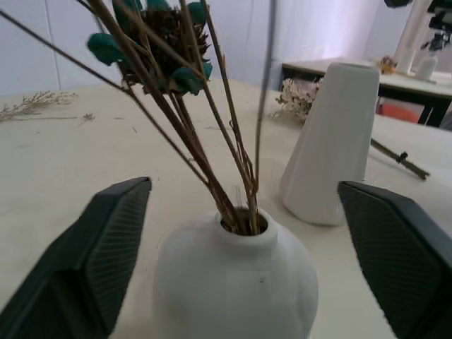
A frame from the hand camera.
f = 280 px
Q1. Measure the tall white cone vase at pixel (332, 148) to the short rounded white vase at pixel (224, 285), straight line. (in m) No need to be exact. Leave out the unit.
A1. 0.17

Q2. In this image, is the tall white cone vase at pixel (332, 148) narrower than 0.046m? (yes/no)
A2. No.

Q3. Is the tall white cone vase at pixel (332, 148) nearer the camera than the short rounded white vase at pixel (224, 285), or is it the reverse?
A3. short rounded white vase

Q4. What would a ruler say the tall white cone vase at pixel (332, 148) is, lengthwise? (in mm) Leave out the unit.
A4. 139

